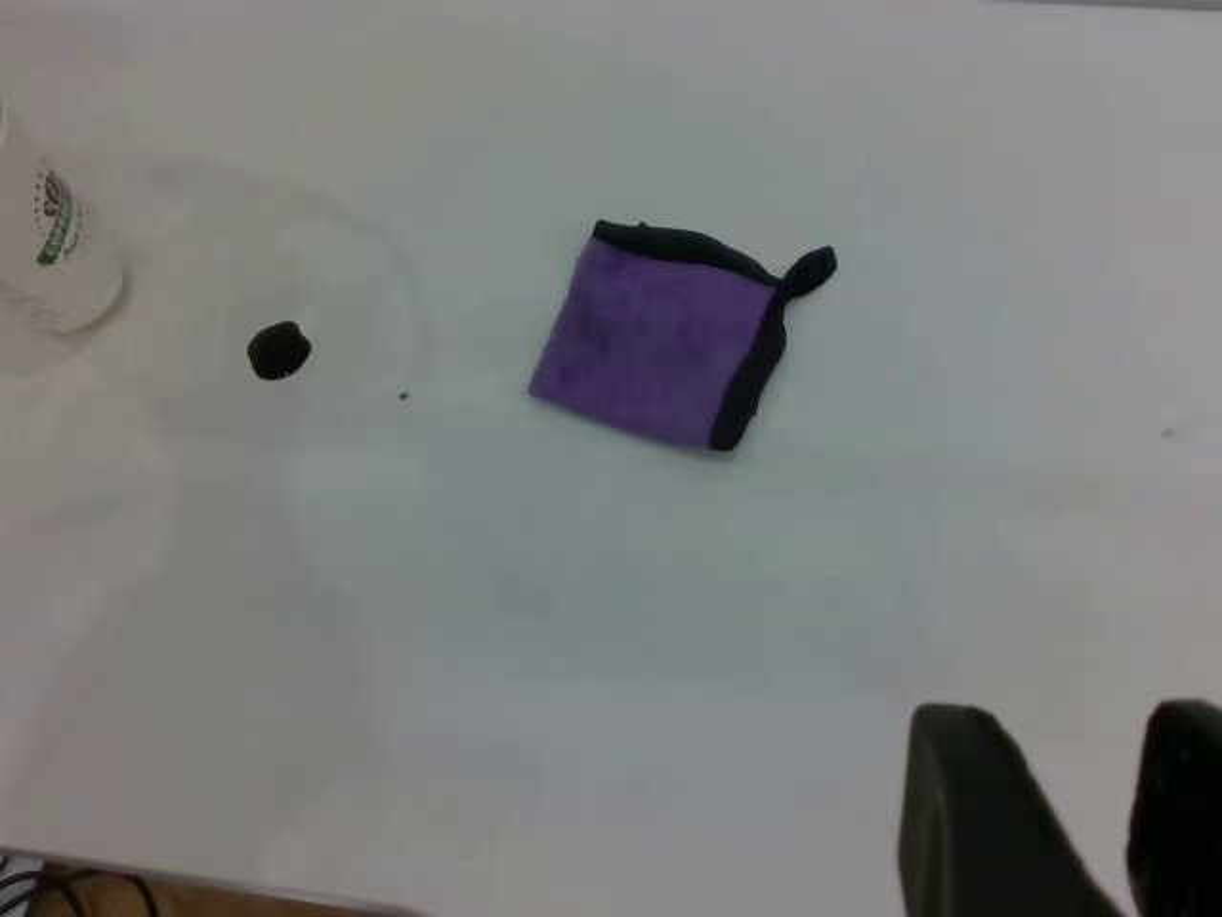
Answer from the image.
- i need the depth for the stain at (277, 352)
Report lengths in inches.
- Looks like 24.0 inches.
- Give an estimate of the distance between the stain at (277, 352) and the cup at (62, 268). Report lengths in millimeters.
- My estimate is 113 millimeters.
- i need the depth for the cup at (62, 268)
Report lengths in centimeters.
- Close to 59.5 centimeters.
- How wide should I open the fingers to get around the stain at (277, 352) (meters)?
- Around 0.029 meters across.
